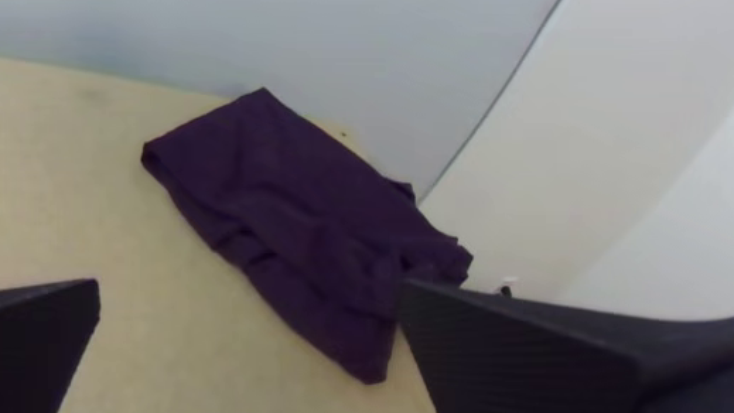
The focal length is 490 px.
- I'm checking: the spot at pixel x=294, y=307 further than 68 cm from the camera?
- no
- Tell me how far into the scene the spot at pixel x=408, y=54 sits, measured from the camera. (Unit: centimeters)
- Maybe 65.1 cm.
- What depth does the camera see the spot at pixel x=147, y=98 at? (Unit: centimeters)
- About 45.1 cm.
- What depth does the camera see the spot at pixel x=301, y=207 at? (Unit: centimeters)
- The spot at pixel x=301, y=207 sits about 40.1 cm away.
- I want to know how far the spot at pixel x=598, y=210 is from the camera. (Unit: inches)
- It's about 47.8 in away.
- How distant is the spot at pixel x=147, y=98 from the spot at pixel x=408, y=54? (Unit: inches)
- I get 14.2 in.
